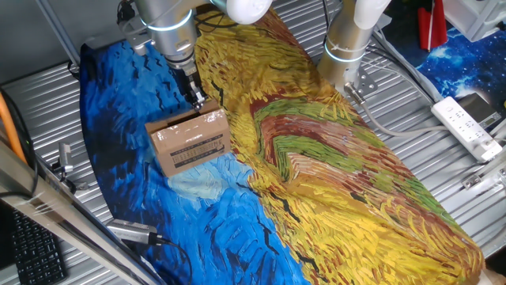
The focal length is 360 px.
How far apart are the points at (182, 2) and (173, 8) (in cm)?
2.1
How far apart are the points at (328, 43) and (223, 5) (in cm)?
54.0
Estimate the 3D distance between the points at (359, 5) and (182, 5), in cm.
46.5
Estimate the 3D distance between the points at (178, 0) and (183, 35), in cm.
8.0
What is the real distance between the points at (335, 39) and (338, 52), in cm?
4.5
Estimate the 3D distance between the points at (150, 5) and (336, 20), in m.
0.567
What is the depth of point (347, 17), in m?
0.971
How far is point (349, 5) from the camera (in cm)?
93.6
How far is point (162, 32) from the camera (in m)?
0.712
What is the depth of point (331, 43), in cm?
107.6
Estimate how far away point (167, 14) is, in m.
0.666
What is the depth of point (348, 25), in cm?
98.8
